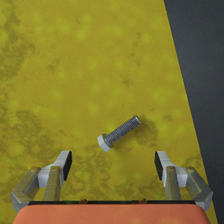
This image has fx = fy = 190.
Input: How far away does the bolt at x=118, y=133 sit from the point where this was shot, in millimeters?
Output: Roughly 213 millimeters.
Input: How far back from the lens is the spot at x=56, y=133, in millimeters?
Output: The spot at x=56, y=133 sits about 230 millimeters away.
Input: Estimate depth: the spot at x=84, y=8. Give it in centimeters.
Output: Its depth is about 17.3 centimeters.
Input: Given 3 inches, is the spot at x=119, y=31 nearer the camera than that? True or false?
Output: false
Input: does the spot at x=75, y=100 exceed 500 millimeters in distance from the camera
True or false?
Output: false
